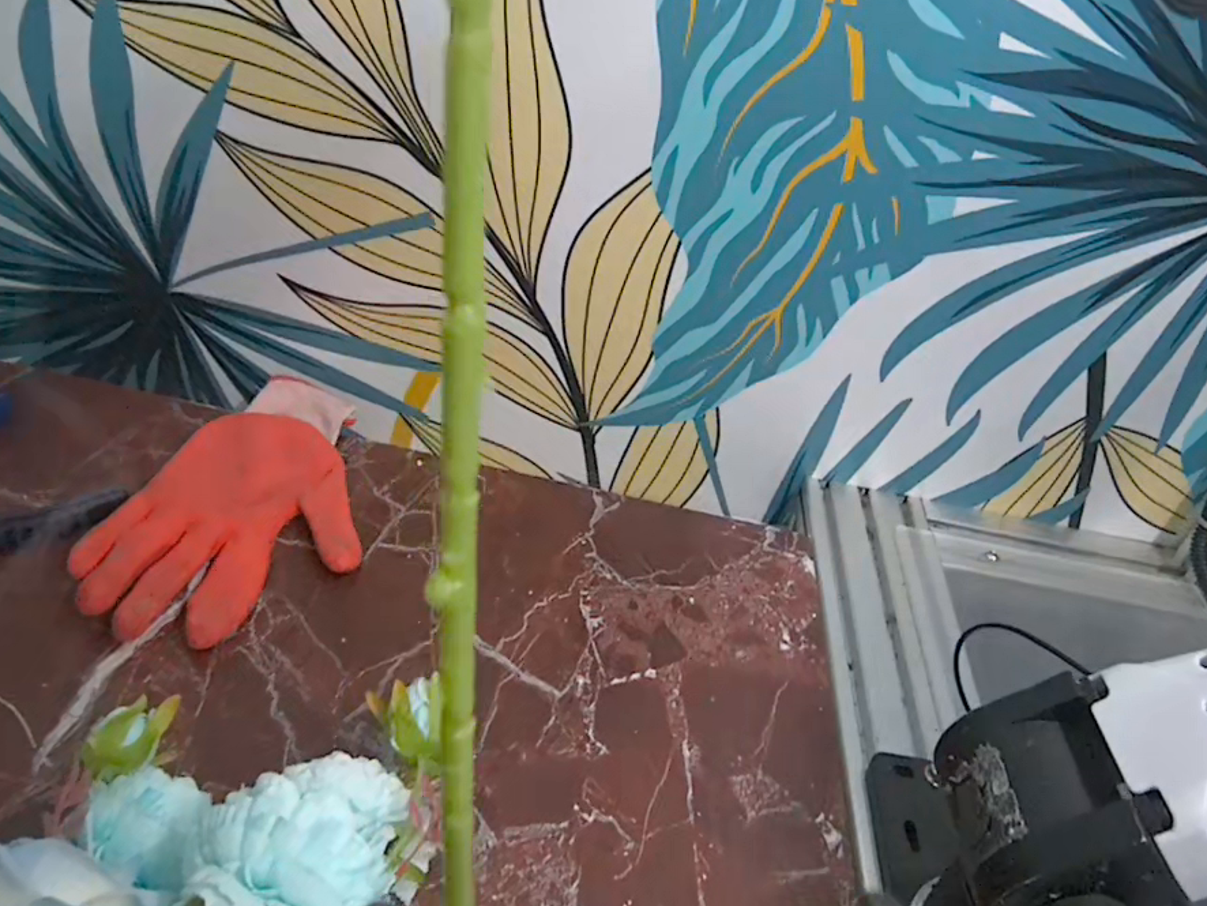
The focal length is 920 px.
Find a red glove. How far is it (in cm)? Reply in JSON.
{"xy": [258, 469], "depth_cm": 55.8}
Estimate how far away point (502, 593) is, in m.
0.54
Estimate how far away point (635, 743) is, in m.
0.48
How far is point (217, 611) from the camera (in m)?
0.48
